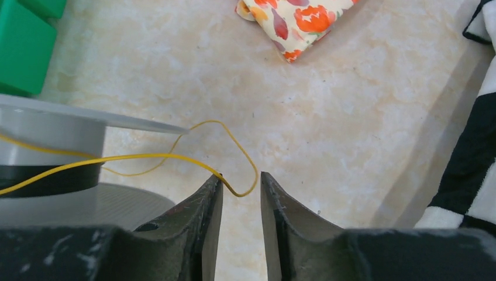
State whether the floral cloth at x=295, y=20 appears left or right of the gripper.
Right
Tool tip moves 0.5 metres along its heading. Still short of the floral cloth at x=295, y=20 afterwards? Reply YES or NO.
NO
